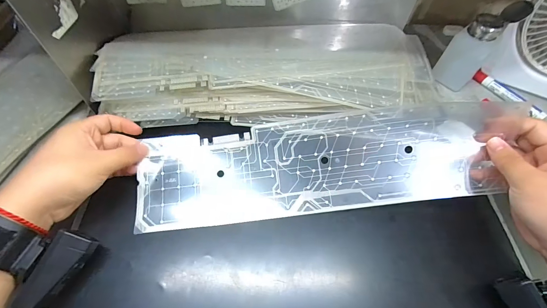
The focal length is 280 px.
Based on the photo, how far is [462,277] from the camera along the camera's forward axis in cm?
28.7

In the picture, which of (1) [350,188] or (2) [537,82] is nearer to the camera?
(1) [350,188]

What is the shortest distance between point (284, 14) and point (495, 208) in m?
0.400

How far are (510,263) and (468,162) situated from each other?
120 millimetres

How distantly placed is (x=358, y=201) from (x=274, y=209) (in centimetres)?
9.9

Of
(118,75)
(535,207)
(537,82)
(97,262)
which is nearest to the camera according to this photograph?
(535,207)

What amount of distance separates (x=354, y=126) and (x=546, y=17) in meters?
0.345

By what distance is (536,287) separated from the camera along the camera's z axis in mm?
244

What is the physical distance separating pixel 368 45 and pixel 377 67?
0.047 metres

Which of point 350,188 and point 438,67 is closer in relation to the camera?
point 350,188

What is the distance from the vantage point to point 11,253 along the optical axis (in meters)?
0.235

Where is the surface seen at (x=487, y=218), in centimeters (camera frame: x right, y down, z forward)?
(25.9, 7.7, 33.3)

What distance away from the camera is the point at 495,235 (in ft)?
1.053

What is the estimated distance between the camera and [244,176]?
13.00 inches

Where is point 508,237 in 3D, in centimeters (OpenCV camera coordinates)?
(27.1, 9.6, 31.8)

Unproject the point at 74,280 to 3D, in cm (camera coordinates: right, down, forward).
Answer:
(-19.7, 12.5, 27.2)

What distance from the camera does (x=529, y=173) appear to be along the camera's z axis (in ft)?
0.841

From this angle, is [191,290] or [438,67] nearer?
[191,290]

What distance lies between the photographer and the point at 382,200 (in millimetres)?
319

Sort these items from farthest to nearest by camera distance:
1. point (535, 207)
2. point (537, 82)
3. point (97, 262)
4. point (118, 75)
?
point (537, 82)
point (118, 75)
point (97, 262)
point (535, 207)

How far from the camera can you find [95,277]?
275 millimetres

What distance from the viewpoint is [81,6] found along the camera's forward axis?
0.352m

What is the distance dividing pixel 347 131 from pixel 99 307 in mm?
310
